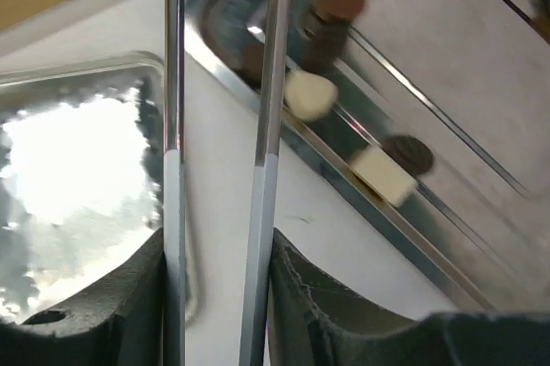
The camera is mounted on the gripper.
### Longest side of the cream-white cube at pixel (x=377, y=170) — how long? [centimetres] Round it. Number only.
4

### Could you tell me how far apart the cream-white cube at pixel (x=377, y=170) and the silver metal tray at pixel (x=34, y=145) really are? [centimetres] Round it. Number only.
23

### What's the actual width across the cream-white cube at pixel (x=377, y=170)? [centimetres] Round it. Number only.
2

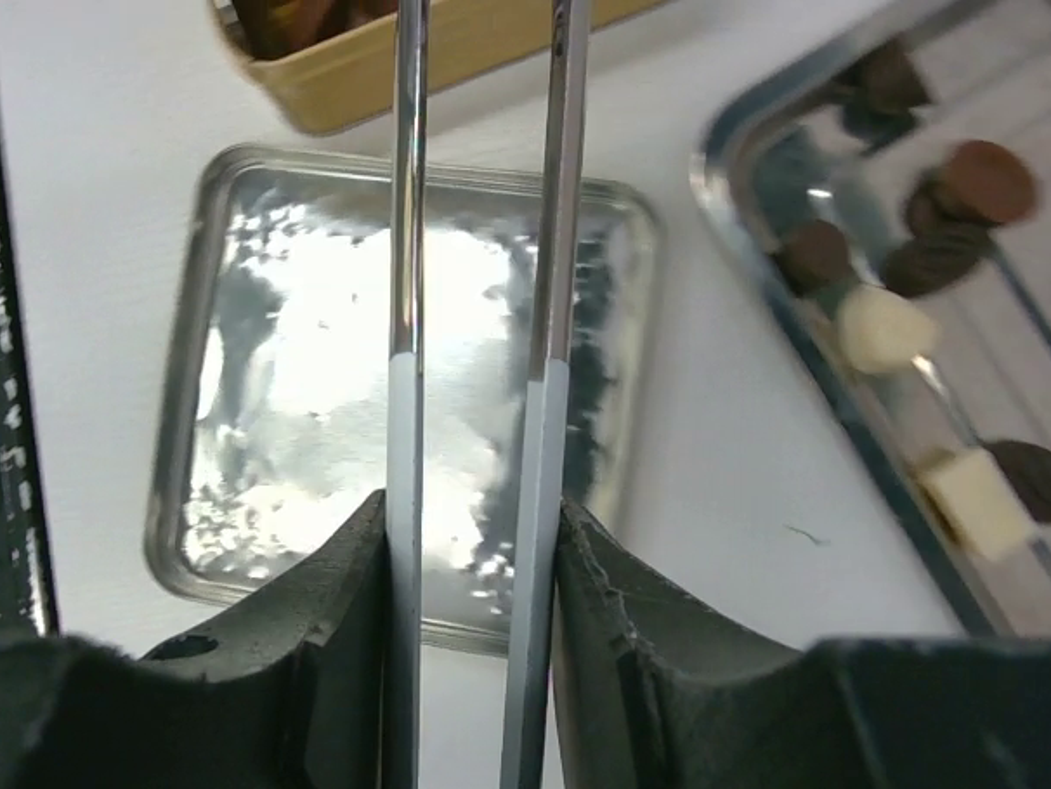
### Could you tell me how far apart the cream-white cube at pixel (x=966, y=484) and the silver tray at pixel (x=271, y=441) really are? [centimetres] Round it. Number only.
26

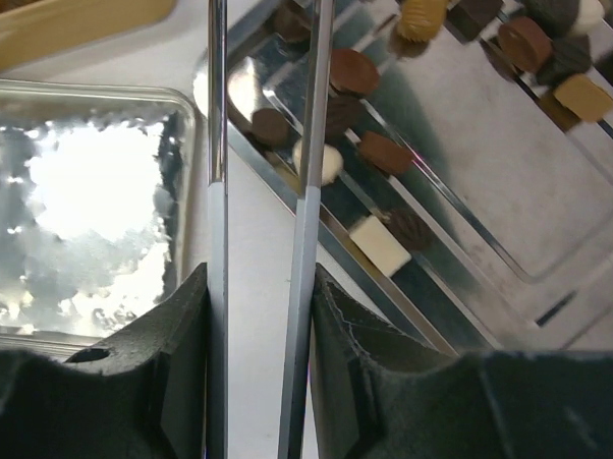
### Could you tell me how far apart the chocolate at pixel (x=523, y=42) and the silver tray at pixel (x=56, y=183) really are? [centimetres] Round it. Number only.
32

